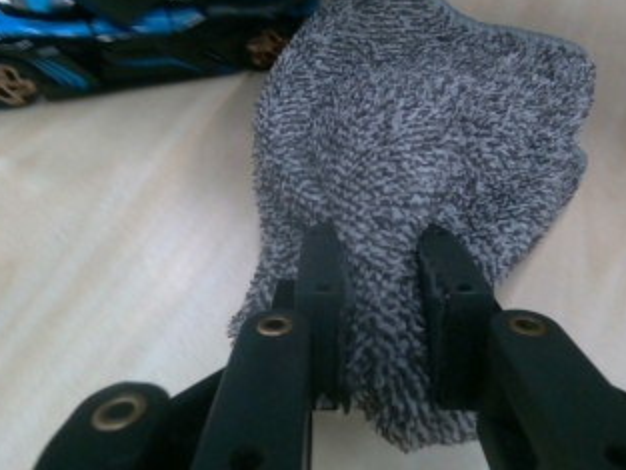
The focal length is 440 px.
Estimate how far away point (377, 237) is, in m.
0.094
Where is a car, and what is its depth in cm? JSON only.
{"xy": [9, 47], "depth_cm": 13.1}
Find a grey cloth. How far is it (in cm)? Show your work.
Pixel: (425, 105)
Edges: (255, 151), (518, 259)
Size in the image = √((518 - 255)² + (259 - 151)²) = 284 px
True size ≈ 7.2 cm
Distance = focal length · true size / size in the image = 440 · 7.2 / 284 = 11.2 cm
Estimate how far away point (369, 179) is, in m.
0.100
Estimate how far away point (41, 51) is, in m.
0.136
